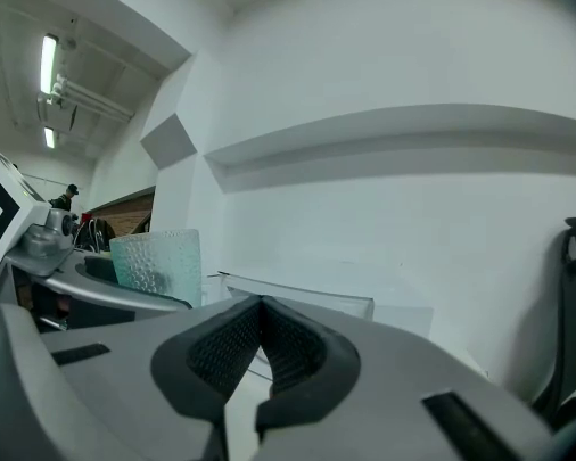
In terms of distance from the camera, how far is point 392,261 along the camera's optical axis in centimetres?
50.4

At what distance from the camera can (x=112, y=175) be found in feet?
5.204

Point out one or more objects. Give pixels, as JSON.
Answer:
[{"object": "cup", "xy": [156, 258]}]

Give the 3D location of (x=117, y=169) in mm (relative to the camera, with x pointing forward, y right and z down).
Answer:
(1481, -2152, -733)

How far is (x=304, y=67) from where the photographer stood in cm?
49.3

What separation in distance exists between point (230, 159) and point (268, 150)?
0.668ft

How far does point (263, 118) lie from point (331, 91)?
25.9cm

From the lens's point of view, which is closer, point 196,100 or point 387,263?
point 387,263

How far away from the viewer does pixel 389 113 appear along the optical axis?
0.404 metres

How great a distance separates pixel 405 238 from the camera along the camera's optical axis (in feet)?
1.614

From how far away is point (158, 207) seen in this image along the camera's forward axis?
751 mm

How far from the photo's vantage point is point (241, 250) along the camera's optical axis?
2.390 feet

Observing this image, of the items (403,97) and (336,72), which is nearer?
(403,97)

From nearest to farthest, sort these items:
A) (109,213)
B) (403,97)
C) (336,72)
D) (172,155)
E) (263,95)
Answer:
(403,97), (336,72), (263,95), (172,155), (109,213)

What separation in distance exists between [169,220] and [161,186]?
249 millimetres

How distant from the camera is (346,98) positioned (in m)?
0.429

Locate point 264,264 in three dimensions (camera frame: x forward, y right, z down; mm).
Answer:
(678, -91, 137)

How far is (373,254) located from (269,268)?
37.8 cm
